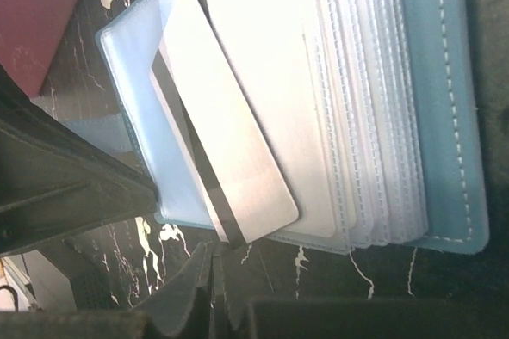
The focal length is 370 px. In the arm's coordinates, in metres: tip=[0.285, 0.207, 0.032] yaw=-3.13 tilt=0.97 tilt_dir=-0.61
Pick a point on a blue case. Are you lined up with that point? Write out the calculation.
Blue case: at (435, 16)
Spot straight below the gripper: (219, 245)
Gap right in the image ~ 0.065 m
Gap up in the image ~ 0.080 m
Image right, in the arm's axes = (cos(yaw), sin(yaw)) = (cos(-3.13), sin(-3.13)) = (-1.000, -0.012)
Image up, in the arm's axes = (-sin(yaw), cos(yaw)) = (0.012, -1.000)
Move = gap right * image right + gap up * image up = 0.065 * (-1.000, -0.012) + 0.080 * (0.012, -1.000) = (-0.064, -0.081) m
New position = tip + move = (0.285, 0.207) + (-0.064, -0.081) = (0.221, 0.126) m
Distance to move = sqrt((-0.064)**2 + (-0.081)**2) = 0.103 m
Lined up (within 0.02 m)? 0.103 >= 0.02, so no
